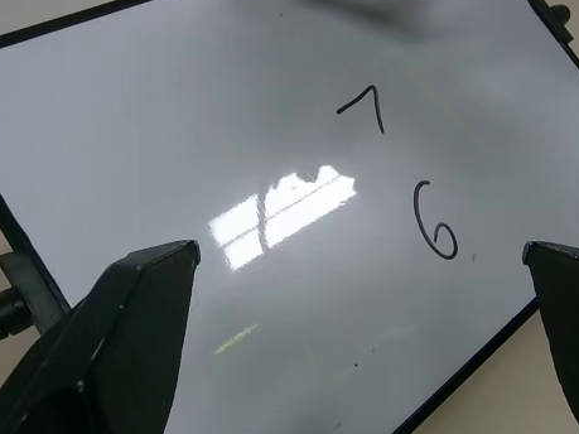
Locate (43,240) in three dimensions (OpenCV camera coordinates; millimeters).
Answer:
(-71, 7, 148)

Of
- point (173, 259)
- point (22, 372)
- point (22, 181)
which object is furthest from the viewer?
point (22, 181)

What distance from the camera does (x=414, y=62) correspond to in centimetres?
21.5

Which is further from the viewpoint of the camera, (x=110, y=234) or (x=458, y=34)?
(x=458, y=34)

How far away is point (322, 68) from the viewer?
199 mm

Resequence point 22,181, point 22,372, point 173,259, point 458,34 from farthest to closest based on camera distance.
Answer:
point 458,34
point 22,181
point 173,259
point 22,372

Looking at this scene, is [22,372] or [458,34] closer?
[22,372]

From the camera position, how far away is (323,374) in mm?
164

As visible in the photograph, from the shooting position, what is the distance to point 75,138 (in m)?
0.16

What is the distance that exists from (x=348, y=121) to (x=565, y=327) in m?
0.13

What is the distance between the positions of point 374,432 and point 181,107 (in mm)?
128

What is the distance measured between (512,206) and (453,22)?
0.09 m

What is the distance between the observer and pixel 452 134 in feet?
0.69

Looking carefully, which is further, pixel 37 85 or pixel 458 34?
pixel 458 34

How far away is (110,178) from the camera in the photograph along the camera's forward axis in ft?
0.52

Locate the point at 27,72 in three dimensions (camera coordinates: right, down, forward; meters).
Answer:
(-0.081, -0.045, 0.159)

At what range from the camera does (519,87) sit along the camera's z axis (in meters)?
0.23

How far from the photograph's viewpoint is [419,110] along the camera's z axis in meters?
0.21

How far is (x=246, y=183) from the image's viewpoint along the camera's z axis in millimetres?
175

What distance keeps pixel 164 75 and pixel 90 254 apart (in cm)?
6.7

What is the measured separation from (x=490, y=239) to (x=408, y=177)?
0.143 feet

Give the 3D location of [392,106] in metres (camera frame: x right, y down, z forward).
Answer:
(0.043, -0.046, 0.205)

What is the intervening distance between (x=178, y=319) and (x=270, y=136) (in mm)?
103
